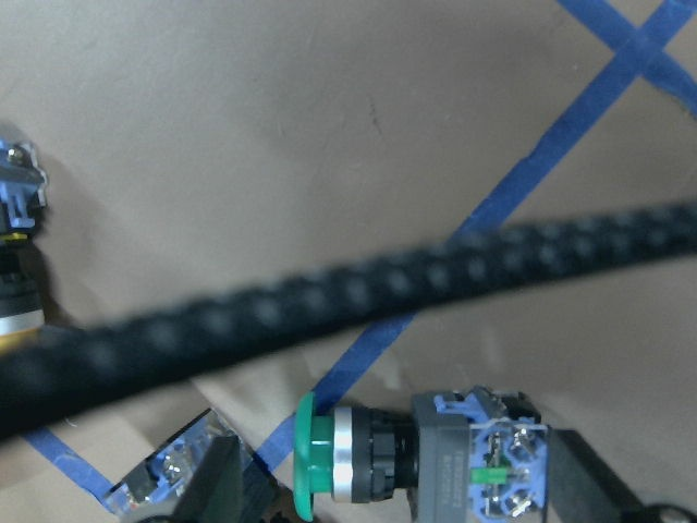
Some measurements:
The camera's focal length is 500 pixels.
depth at the spot at pixel (521, 226) = 0.17 meters
Distance (the spot at pixel (99, 59), the spot at pixel (559, 306)) = 0.18 meters
the spot at pixel (559, 306) depth from viewpoint = 0.17 meters
